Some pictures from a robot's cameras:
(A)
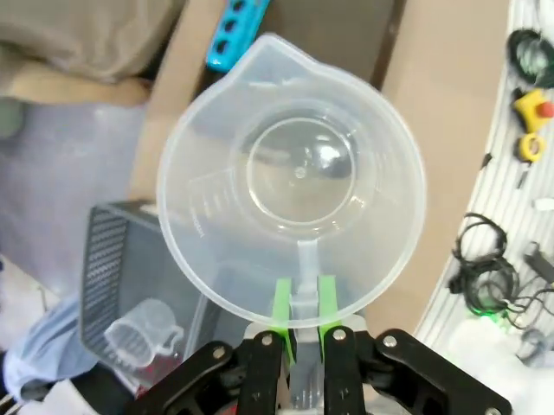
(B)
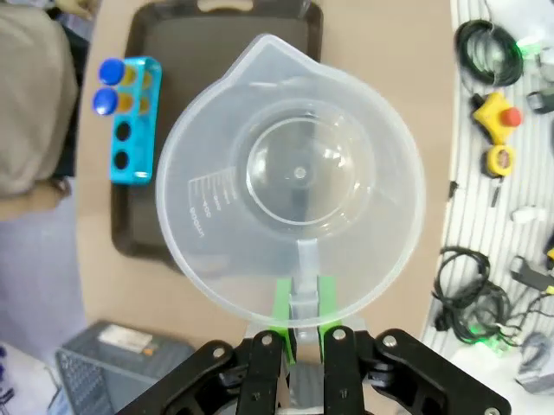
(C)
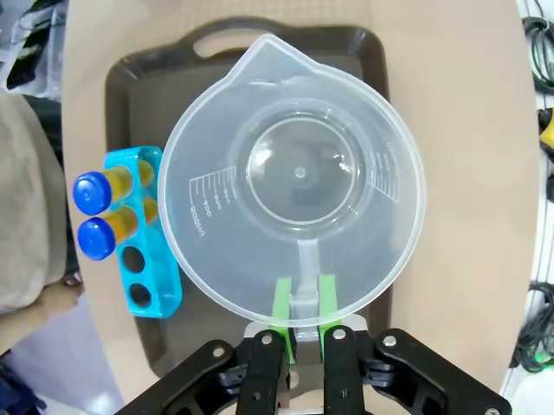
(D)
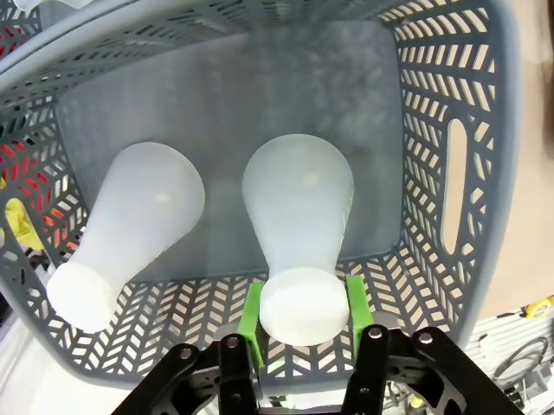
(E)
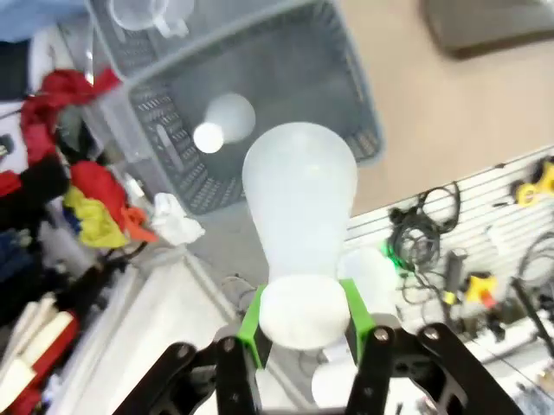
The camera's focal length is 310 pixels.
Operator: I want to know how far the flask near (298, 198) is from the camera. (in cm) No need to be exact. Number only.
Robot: 17
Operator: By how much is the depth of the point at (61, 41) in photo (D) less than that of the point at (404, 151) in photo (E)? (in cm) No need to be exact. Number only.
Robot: 43
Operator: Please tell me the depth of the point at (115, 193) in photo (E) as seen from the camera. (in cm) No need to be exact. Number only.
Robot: 138
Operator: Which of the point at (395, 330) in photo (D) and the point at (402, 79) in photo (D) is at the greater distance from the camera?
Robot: point at (402, 79) in photo (D)
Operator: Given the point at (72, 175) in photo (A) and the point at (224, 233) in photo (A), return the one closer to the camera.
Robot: point at (224, 233) in photo (A)
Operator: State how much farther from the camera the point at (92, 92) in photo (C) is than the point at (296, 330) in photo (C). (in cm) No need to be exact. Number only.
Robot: 19
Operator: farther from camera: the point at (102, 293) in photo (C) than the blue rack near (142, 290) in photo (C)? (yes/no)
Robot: yes
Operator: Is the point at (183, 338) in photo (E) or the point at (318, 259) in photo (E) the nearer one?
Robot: point at (318, 259) in photo (E)
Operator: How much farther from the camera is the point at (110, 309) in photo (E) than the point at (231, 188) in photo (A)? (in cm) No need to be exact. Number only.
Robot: 141
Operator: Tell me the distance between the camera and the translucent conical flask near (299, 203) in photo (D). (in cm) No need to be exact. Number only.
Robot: 17
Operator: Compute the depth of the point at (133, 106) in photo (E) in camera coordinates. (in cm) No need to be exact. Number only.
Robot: 39
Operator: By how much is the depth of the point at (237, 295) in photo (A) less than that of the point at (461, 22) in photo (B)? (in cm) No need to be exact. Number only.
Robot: 37
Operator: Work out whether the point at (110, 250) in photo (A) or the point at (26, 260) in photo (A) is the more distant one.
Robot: point at (26, 260) in photo (A)
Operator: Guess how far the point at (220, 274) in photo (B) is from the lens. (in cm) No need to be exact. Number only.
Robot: 13
